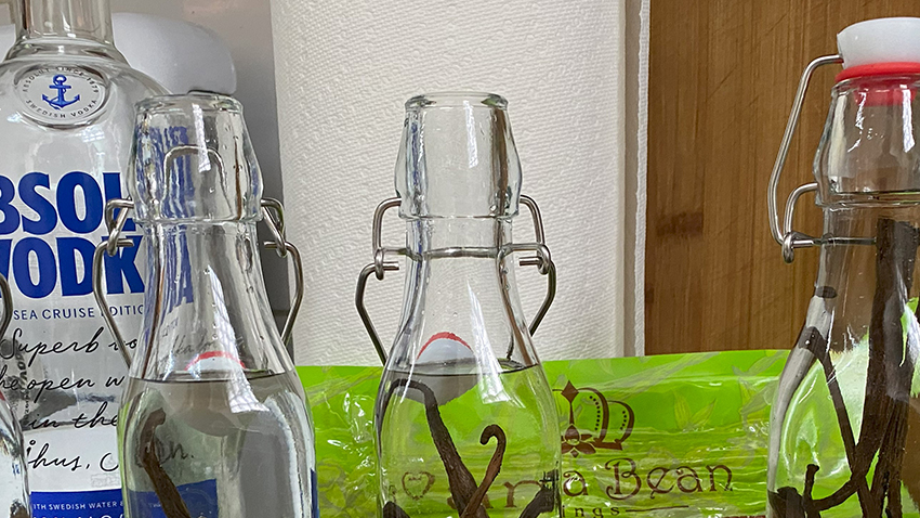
Measured point to point, the glass bottle at (218, 469) and the bag of vanilla beans at (615, 507) are 5 inches apart.
The distance of the point at (288, 403) from the wire clasp mechanism at (119, 241) is about 3 inches.
From the lens, the glass bottle at (218, 469) is about 19 inches away.
Comparing the point at (181, 492) and the point at (599, 508), the more distant object is the point at (599, 508).
The straight-line distance between the point at (181, 492) and the point at (428, 437) is 3 inches.
The distance from the camera to the bag of vanilla beans at (615, 507) comes out to 21 inches.
From the look of it, the point at (428, 437) is 19 inches from the camera.
The z-distance from the camera to the wire clasp mechanism at (119, 241) is 19 inches.
